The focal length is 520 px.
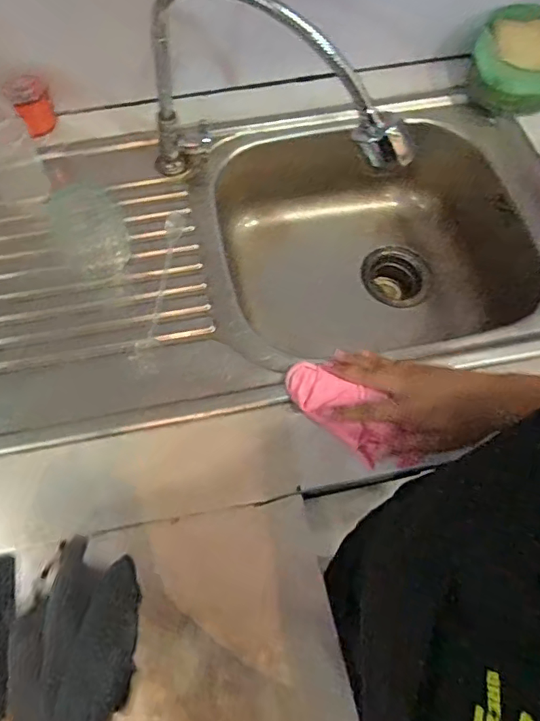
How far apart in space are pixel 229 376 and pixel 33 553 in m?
0.262

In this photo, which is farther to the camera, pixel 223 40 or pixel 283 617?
pixel 223 40

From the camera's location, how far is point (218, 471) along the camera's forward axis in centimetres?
55.8

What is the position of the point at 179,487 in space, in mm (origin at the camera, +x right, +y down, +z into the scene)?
(-97, 126, 547)

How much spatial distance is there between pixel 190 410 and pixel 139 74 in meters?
0.563

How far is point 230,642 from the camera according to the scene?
0.511 m

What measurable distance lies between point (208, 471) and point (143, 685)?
188mm

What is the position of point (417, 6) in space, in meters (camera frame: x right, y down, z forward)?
(0.212, -0.516, 0.724)

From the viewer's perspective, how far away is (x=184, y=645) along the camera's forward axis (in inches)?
19.83

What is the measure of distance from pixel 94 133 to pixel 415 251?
543mm

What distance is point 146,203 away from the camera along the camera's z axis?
0.660 m

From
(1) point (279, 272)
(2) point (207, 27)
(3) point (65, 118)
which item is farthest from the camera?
(1) point (279, 272)

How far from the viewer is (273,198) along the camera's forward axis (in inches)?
33.17

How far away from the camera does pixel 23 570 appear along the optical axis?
1.639 ft

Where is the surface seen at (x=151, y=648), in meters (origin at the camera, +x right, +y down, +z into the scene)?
(-0.111, 0.254, 0.498)

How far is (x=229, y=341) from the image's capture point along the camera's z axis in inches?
23.99

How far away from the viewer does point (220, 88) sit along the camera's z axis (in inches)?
29.25

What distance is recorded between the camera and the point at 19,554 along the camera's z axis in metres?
0.506

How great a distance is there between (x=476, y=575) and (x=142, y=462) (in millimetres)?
352

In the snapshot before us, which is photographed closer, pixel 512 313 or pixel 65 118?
pixel 65 118

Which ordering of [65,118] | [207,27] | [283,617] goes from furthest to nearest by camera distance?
[65,118] > [207,27] > [283,617]

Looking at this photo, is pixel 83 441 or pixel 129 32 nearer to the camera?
pixel 83 441

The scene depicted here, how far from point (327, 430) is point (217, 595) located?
0.192 meters
